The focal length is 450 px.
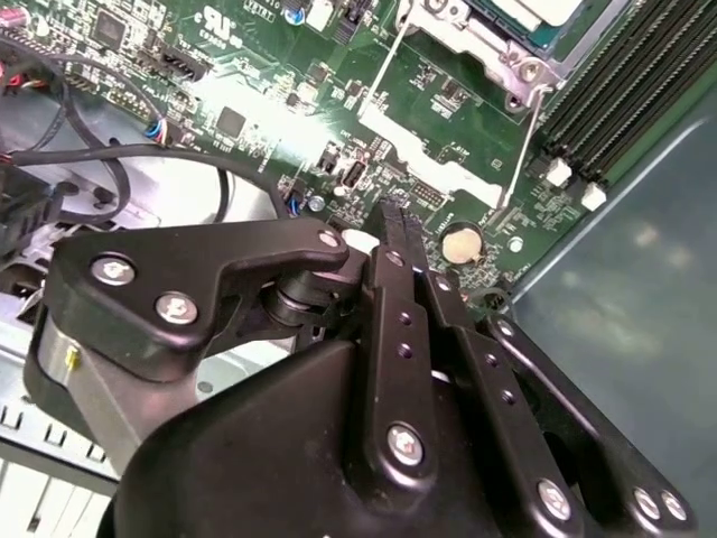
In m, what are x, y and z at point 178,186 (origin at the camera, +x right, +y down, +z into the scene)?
(-0.093, -0.042, 0.231)

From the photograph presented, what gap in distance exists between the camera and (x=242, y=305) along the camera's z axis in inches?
3.91

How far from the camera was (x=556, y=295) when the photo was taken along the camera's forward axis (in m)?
0.206

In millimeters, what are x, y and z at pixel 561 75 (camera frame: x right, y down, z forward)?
(83, -78, 179)

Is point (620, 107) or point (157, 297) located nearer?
point (157, 297)

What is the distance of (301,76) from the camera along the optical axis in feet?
0.613

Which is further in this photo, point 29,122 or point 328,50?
point 29,122

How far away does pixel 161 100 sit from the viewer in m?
0.195

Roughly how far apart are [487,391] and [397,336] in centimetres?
2.0

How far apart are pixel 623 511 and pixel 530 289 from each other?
156 mm

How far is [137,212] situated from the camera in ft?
0.792

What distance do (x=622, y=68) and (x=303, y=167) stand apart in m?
0.139

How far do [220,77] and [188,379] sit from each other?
0.513ft

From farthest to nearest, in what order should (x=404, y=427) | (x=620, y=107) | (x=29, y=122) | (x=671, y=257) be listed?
(x=29, y=122), (x=620, y=107), (x=671, y=257), (x=404, y=427)

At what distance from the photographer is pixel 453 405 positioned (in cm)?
8.8

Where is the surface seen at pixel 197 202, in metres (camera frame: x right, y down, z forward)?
(-0.084, -0.034, 0.235)

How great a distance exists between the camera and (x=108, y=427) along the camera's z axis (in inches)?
2.56

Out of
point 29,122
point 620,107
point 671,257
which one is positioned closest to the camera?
point 671,257

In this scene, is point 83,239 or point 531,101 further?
point 531,101

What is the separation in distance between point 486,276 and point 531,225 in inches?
1.37

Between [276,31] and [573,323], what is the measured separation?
172 millimetres

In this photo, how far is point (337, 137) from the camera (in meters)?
0.200

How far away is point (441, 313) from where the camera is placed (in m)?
0.111
